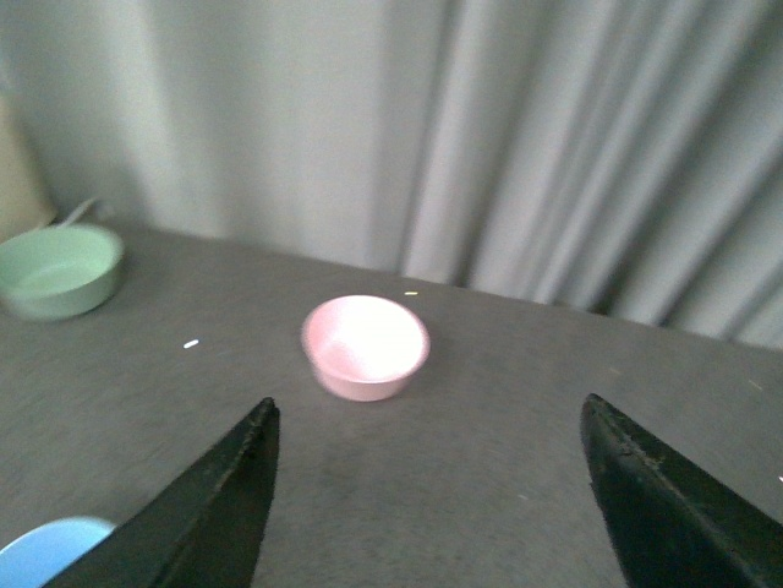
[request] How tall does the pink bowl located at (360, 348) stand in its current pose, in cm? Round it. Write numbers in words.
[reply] four centimetres
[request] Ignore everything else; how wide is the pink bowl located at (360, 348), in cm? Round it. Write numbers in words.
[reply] twelve centimetres
